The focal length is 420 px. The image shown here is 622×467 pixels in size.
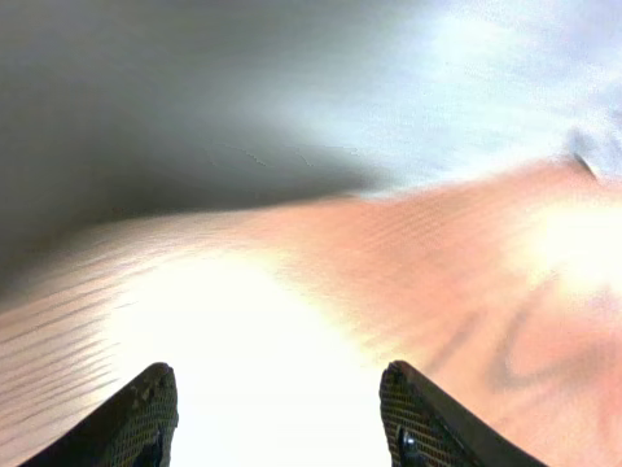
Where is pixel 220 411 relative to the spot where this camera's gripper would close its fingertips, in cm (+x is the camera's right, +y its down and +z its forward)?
(-2.8, 3.7, 7.0)

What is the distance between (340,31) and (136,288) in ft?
0.409

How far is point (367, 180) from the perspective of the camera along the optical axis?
0.183 metres

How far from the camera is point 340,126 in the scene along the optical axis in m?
0.173

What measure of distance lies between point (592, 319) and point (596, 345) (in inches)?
0.80

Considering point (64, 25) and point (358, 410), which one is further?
point (358, 410)

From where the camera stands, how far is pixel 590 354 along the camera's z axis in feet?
0.932

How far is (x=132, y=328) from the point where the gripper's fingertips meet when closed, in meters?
0.074

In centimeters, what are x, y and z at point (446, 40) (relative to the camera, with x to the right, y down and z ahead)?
(6.0, -8.6, 19.2)

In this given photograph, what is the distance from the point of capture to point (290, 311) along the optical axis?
0.174 meters

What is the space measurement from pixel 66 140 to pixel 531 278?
239 millimetres

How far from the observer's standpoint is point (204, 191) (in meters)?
0.150

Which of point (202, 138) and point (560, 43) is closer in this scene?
point (202, 138)

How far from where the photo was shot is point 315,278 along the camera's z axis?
177 millimetres

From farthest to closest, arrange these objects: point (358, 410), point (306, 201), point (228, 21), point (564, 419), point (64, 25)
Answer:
1. point (564, 419)
2. point (358, 410)
3. point (306, 201)
4. point (228, 21)
5. point (64, 25)

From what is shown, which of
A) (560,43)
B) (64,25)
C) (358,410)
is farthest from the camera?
(560,43)

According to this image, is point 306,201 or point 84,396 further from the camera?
point 306,201

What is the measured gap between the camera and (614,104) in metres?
0.257

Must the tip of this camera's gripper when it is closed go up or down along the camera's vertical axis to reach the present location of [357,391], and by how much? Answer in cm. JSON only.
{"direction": "down", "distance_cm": 3.9}

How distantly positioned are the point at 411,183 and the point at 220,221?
0.090 meters

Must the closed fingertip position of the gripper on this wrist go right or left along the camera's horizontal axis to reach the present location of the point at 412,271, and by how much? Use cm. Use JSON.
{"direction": "right", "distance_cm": 5.5}

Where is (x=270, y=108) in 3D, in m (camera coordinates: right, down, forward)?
(-0.016, -0.047, 0.157)

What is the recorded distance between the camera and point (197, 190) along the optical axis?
149 mm

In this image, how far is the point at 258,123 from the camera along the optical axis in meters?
0.156

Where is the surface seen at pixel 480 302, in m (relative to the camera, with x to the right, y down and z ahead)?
(0.088, 0.036, 0.227)

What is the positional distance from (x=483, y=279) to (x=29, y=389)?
208 mm

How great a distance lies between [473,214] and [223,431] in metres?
0.154
